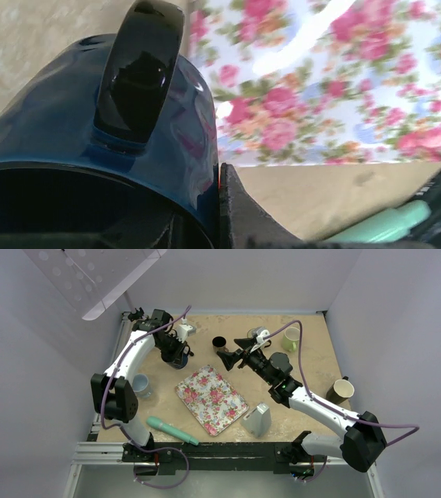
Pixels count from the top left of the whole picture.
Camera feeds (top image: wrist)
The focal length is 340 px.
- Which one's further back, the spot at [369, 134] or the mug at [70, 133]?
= spot at [369, 134]
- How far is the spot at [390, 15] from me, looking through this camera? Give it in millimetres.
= 287
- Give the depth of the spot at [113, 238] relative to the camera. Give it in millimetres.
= 69
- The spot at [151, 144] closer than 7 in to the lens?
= Yes
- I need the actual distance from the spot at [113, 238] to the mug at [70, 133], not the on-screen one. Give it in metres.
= 0.036
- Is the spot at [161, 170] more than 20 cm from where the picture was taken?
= No
